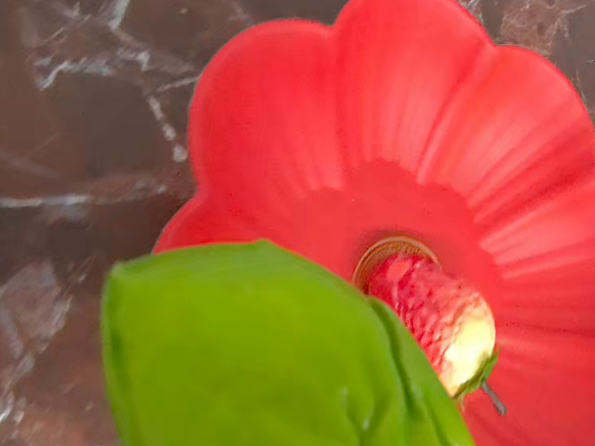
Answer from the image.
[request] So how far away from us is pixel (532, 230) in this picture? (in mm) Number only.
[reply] 296
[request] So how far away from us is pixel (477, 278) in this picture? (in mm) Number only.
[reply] 295
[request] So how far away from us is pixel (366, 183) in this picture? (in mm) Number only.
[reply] 281
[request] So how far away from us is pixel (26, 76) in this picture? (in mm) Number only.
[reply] 240
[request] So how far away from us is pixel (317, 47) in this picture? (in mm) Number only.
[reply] 235
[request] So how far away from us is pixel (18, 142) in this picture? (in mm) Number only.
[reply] 234
